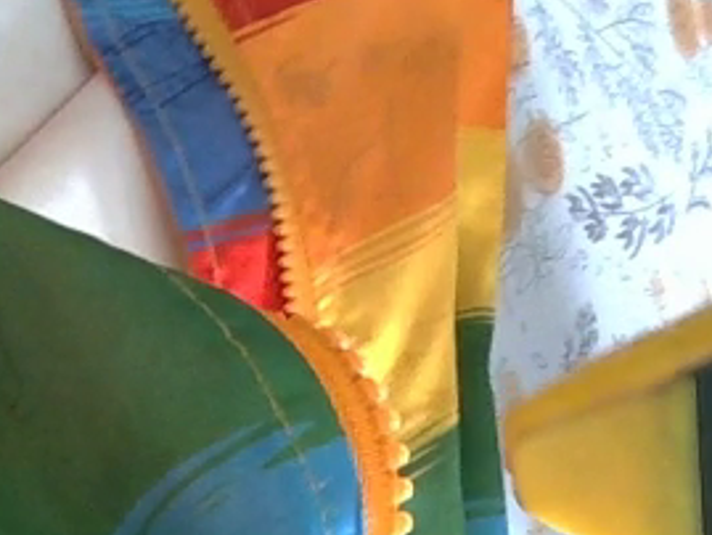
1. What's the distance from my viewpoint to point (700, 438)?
Around 16.0 cm.
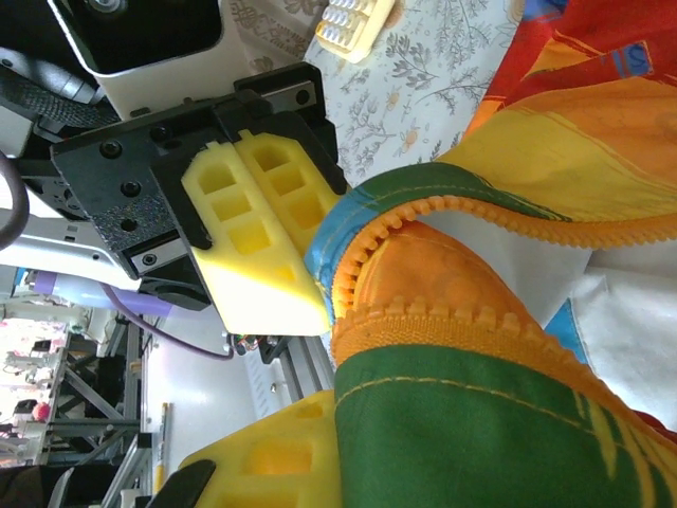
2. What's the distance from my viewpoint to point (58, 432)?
Around 323.9 cm.
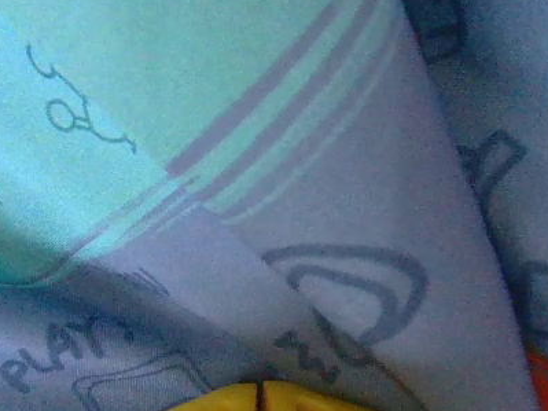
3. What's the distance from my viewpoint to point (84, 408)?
Around 9.3 cm.
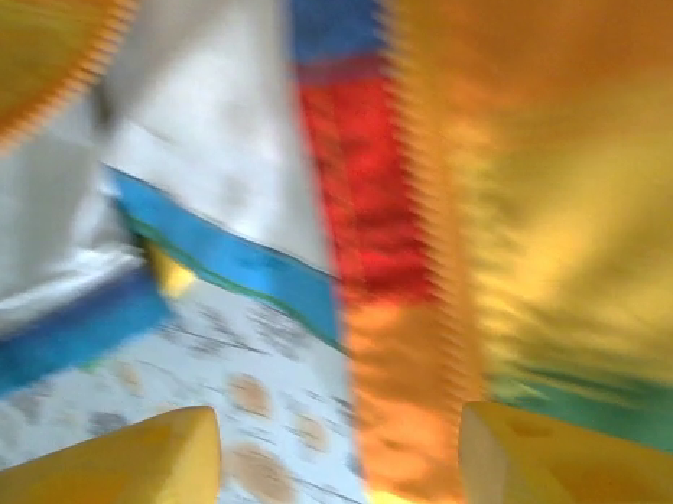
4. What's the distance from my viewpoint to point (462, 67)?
Around 10.3 cm.
